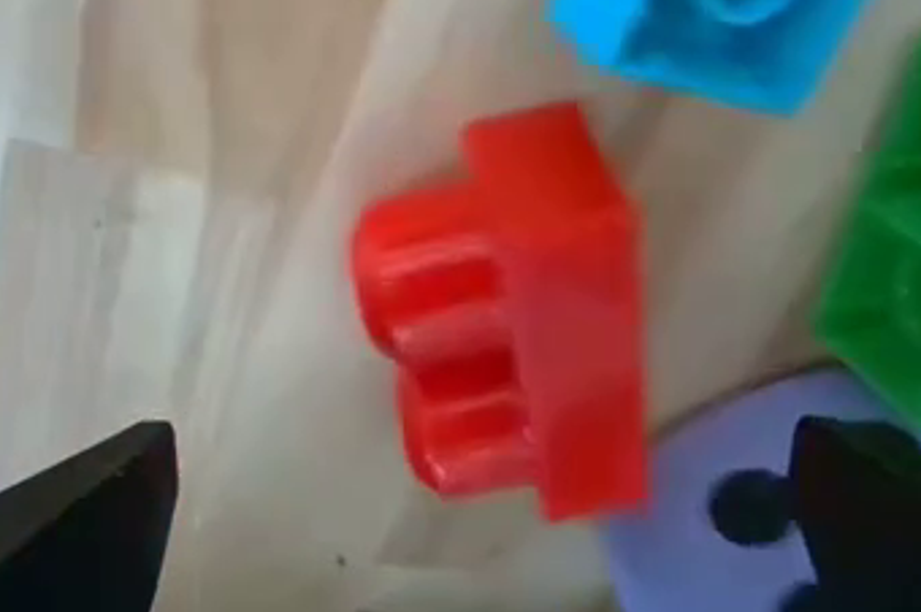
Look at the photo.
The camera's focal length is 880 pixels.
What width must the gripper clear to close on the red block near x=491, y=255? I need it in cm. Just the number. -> 3.6
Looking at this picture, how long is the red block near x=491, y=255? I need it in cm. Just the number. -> 6.4
